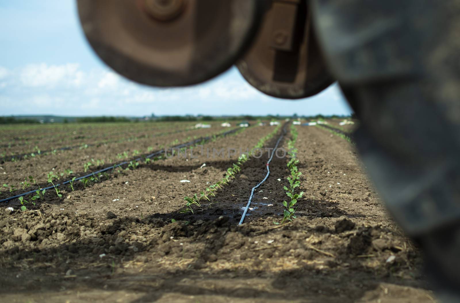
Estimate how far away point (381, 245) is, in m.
3.19
